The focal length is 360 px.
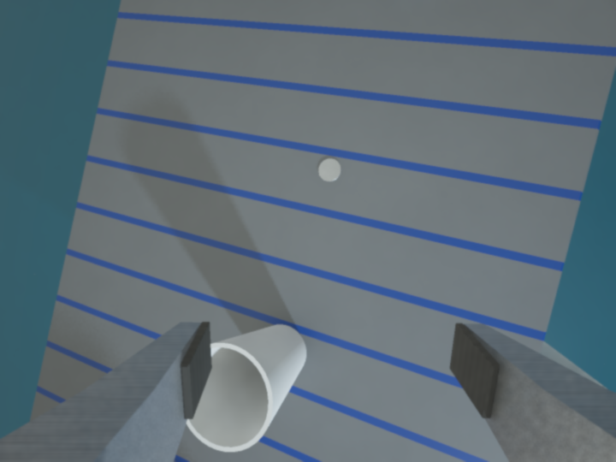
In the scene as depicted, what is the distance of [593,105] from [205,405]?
1.264ft

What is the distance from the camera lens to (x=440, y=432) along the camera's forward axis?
1.018ft

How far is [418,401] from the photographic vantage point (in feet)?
1.038

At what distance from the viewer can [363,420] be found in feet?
1.081

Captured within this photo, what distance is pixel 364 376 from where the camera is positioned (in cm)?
33.0

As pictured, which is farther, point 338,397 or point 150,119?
point 150,119

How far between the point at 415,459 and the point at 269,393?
6.71 inches

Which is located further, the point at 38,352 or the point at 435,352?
the point at 38,352

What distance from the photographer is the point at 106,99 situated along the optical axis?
0.430 meters

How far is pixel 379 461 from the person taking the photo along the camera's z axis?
1.063 feet

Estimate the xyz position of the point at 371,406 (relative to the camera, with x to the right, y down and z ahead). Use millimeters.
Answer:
(58, 161, 328)

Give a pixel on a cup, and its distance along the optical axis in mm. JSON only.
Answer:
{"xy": [244, 387], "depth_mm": 315}

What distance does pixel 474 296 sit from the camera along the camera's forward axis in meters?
0.307

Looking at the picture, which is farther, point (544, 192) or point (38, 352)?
point (38, 352)

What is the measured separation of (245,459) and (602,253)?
110.4 cm

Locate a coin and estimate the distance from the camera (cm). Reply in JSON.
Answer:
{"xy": [329, 169], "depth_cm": 34.5}

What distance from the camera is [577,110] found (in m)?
0.290

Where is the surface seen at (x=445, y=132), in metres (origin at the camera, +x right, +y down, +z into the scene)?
(0.122, -0.088, 0.318)

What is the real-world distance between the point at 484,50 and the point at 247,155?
0.782ft
